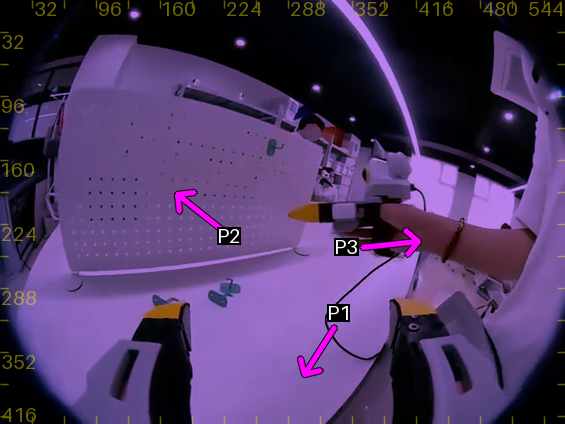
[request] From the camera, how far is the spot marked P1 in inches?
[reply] approximately 7.9 inches
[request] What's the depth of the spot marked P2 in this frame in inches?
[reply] approximately 13.0 inches
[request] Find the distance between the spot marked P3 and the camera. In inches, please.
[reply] approximately 8.1 inches
